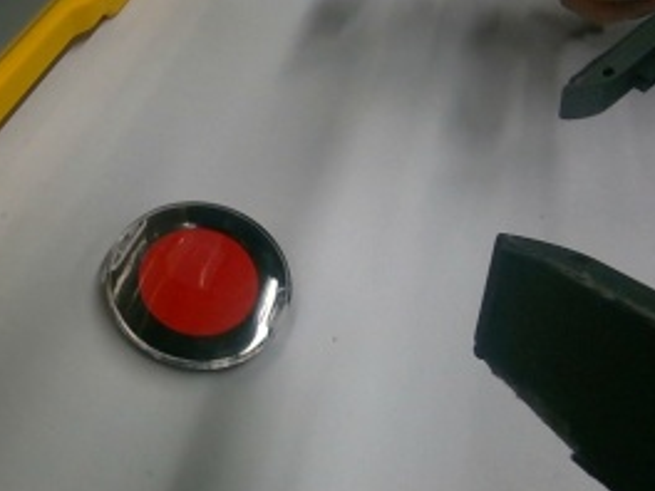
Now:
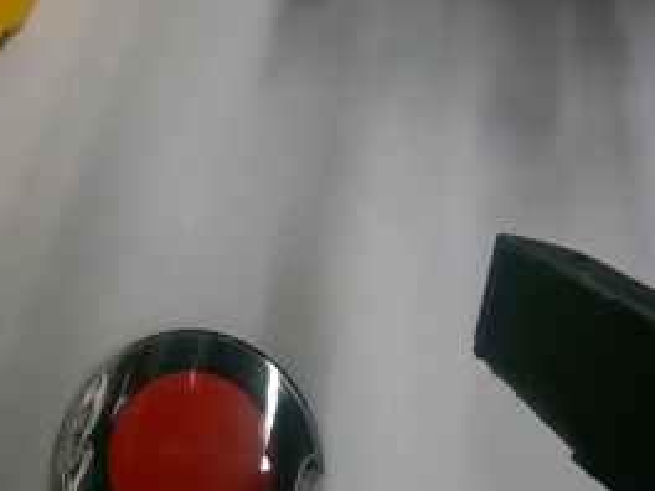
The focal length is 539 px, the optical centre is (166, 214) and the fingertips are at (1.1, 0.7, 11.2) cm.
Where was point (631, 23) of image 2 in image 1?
[569, 80]
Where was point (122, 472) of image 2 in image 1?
[151, 286]
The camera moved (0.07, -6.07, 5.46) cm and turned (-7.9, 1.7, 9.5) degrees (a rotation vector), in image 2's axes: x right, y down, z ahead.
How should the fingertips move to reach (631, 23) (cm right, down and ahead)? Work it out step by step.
In image 1: (569, 80)
Lens distortion: small
Without the rotation = (569, 80) rotated by (7.9, -1.7, -9.5) degrees = (531, -65)
Parallax in x = 531 - 631 = -100 px
Pixels from centre = 531 - 166 = 365 px
Depth = (focal length * move right - pixels from centre * move ahead) / parallax = (539 * 0.07 - 365 * 5.46) / (-100) = (37.73 - 1992.9) / (-100) = -1955.17 / (-100) = 19.6 cm
Right of the camera: about 17.1 cm
Down from the camera: about -7.0 cm
From the fingertips = (right, down, depth) - fingertips = (17.1, -7.0, 19.6) - (1.1, 0.7, 11.2) = (16.0, -7.7, 8.4) cm
Would the fingertips close on that exact spot? no
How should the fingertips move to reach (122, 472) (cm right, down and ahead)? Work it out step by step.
In image 1: (151, 286)
Lens distortion: small
Without the rotation = (151, 286) rotated by (7.9, -1.7, -9.5) degrees = (141, 214)
Parallax in y = 214 - 472 = -258 px
Pixels from centre = 214 - 214 = 0 px
Depth = (focal length * move down - pixels from centre * move ahead) / parallax = (539 * (-6.07) - 0 * 5.46) / (-258) = (-3271.73 - 0) / (-258) = -3271.73 / (-258) = 12.7 cm
Right of the camera = (x - centre x) * depth / focal length = (122 - 166) * 12.7 / 539 = -1.0 cm
Down from the camera = (y - centre y) * depth / focal length = (472 - 214) * 12.7 / 539 = 6.1 cm
From the fingertips = (right, down, depth) - fingertips = (-1.0, 6.1, 12.7) - (1.1, 0.7, 11.2) = (-2.1, 5.4, 1.5) cm
Would the fingertips close on that exact spot? no
